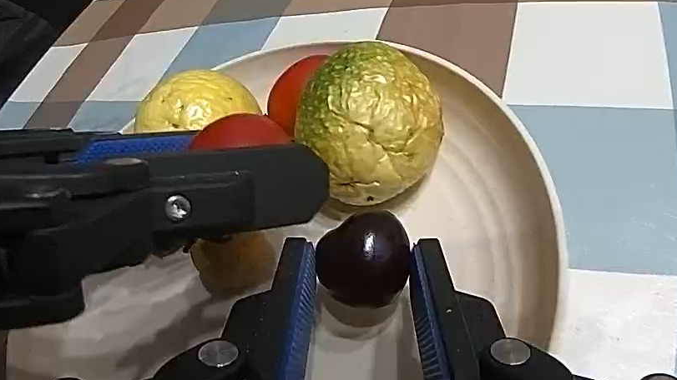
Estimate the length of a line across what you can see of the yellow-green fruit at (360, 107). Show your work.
Actual span ≈ 4.4 cm
Edge pixels: (328, 59), (412, 185)
Span in pixels = √((412 - 328)² + (185 - 59)²) = 151 px
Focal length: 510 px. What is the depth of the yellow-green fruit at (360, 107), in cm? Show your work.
Depth = focal length · actual span / span in pixels = 510 · 4.4 / 151 = 14.9 cm
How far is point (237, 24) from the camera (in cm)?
29.0
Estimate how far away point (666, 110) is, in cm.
15.5
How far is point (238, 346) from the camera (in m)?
0.076
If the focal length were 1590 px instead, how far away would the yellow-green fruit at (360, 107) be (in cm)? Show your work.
Depth = focal length · actual span / span in pixels = 1590 · 4.4 / 151 = 46.3 cm
